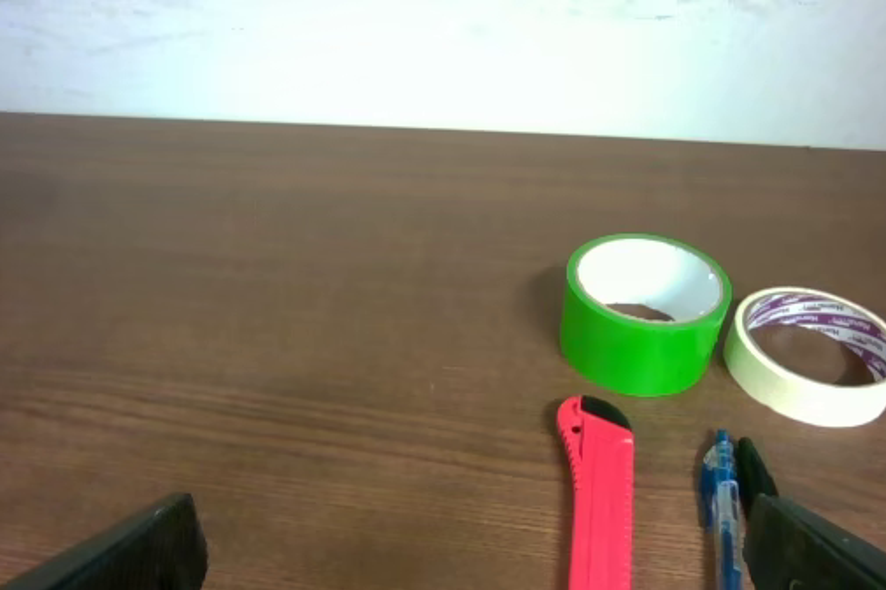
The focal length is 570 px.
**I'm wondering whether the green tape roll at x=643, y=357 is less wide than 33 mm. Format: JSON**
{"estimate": false}

